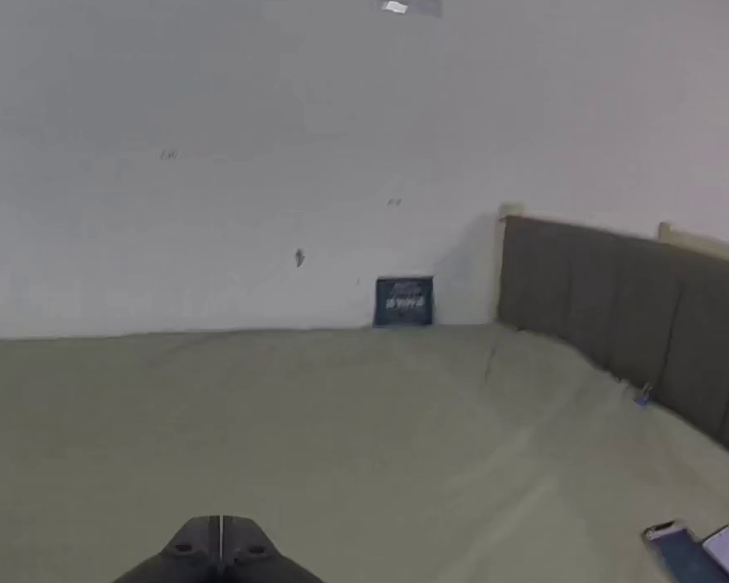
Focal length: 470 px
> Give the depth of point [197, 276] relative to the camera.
117cm
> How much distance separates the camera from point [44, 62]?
93cm
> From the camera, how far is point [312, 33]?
114cm
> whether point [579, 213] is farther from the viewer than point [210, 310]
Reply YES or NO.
YES
